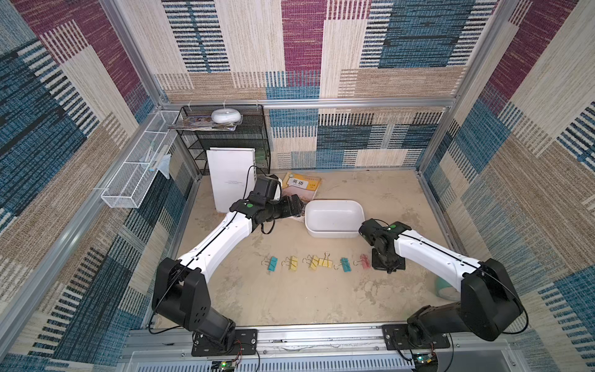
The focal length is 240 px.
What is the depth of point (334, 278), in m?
0.880
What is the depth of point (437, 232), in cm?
101.4
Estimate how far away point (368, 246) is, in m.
0.960
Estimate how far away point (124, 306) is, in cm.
75.6
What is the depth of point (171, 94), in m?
0.931
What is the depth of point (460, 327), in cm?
51.2
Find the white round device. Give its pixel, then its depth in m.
(224, 116), 0.876 m
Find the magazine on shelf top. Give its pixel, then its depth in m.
(205, 122), 0.920 m
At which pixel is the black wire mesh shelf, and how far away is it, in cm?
(251, 133), 110.0 cm
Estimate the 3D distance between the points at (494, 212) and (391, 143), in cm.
51.6
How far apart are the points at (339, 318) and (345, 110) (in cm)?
81.3
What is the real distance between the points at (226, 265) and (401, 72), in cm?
99.3
